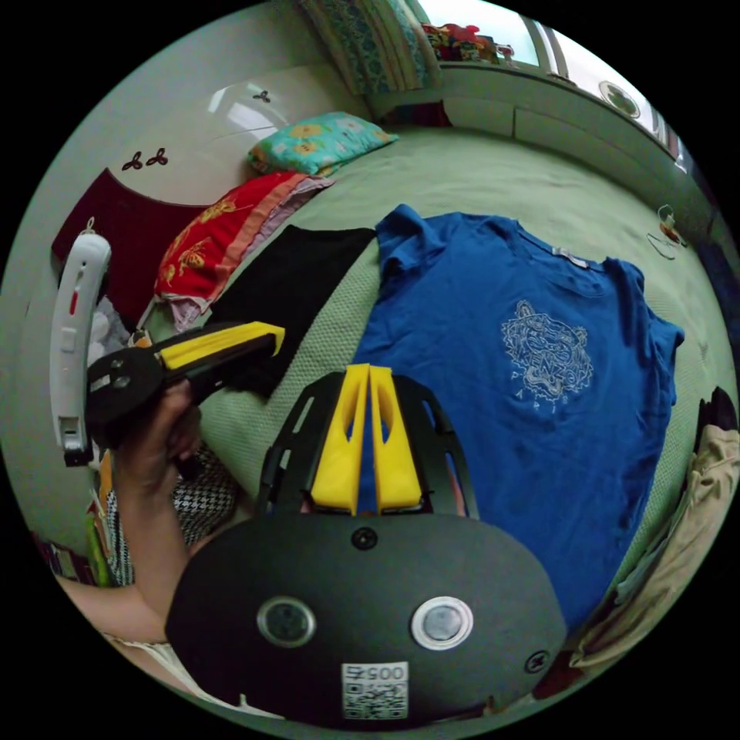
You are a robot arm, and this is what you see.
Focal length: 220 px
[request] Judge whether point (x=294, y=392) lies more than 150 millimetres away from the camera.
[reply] Yes
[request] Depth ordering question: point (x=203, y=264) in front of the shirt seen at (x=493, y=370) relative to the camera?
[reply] No
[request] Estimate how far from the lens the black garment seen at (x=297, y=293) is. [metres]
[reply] 0.355 metres
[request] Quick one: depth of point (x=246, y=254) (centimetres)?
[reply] 49.5 centimetres
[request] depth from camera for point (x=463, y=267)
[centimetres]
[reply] 28.8 centimetres
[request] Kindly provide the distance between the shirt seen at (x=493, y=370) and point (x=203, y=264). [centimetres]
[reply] 70.8 centimetres
